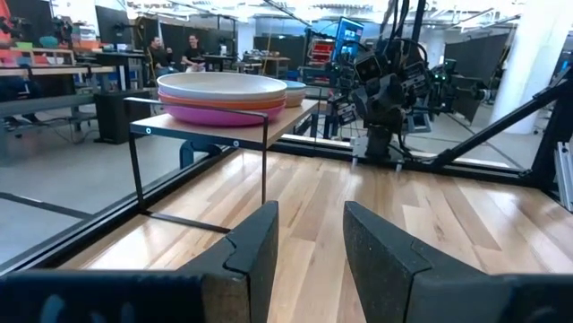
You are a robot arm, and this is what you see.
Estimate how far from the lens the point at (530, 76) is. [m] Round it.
3.56 metres.
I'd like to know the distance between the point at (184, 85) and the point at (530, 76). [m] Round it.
4.55 metres.
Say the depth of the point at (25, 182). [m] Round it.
2.43 metres.
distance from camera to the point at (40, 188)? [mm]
2327 millimetres.
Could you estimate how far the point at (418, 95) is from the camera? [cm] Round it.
54 centimetres.
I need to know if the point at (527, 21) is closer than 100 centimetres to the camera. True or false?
False.
